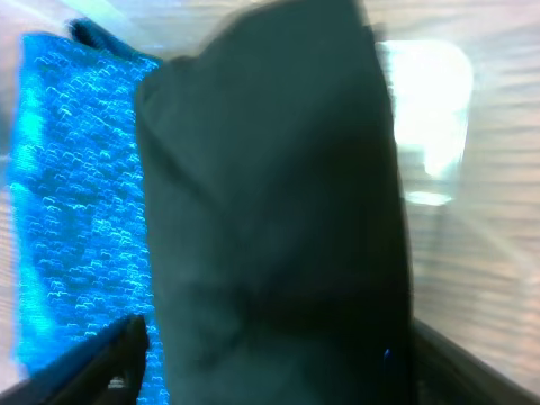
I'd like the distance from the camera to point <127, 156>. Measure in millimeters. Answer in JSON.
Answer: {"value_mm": 174}
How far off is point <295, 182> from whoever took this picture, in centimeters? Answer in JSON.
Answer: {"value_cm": 13.1}
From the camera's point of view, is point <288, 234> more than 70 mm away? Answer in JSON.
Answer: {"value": true}
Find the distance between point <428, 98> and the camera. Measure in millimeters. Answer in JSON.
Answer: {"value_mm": 182}
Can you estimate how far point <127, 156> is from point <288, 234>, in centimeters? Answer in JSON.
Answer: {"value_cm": 9.6}
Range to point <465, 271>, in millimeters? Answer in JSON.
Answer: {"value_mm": 188}
